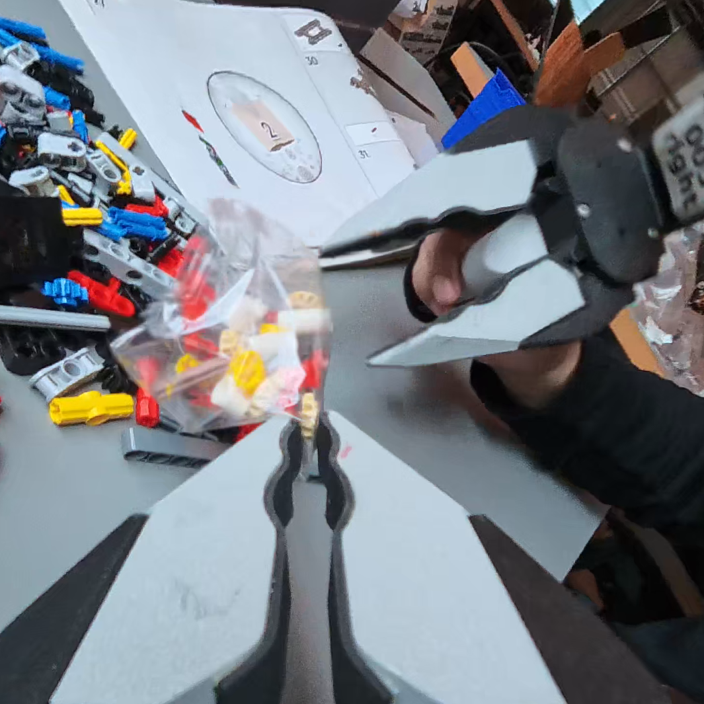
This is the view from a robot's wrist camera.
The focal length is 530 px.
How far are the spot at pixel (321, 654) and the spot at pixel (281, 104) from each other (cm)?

~35.3 cm

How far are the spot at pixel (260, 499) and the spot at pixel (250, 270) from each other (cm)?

~7.2 cm

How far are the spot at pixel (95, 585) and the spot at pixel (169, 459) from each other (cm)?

~9.7 cm

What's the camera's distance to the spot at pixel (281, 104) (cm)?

~39.9 cm

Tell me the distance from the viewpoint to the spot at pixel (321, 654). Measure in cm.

~16.9 cm

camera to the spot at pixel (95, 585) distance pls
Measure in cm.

~7.2 cm

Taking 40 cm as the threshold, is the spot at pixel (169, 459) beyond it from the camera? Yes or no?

no

